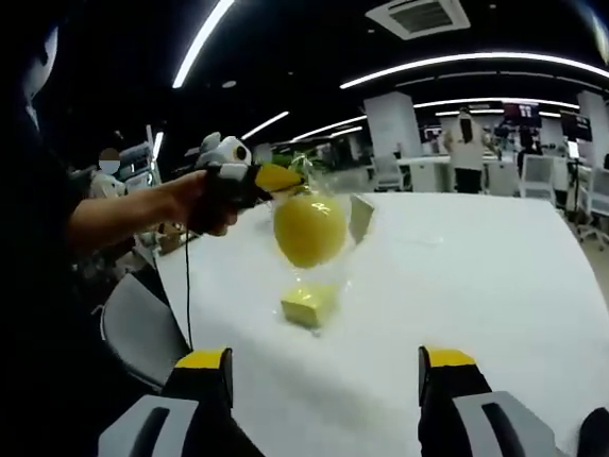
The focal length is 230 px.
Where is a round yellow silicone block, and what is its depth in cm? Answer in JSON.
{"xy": [308, 220], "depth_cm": 20.4}
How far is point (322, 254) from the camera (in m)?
0.206
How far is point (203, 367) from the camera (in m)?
0.081
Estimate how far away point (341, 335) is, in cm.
34.8
